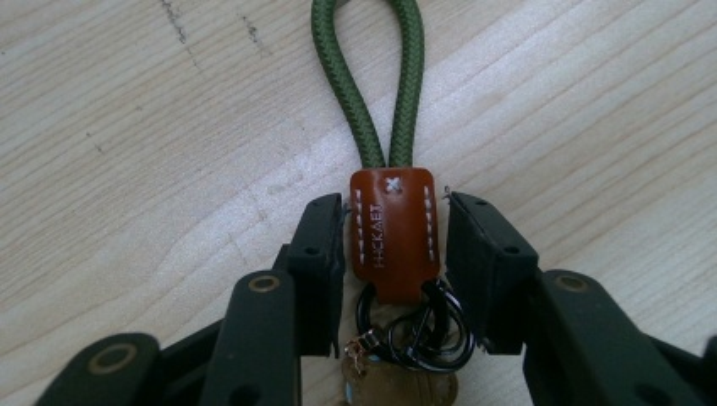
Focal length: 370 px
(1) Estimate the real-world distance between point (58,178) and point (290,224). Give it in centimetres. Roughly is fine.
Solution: 8 cm
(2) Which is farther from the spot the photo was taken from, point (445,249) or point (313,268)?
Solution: point (445,249)
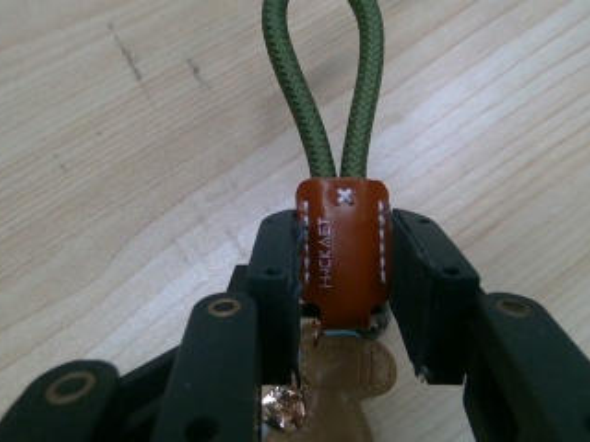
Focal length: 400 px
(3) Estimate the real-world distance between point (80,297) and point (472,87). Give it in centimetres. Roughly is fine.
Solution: 17 cm
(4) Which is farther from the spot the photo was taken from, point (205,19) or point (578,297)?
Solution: point (205,19)
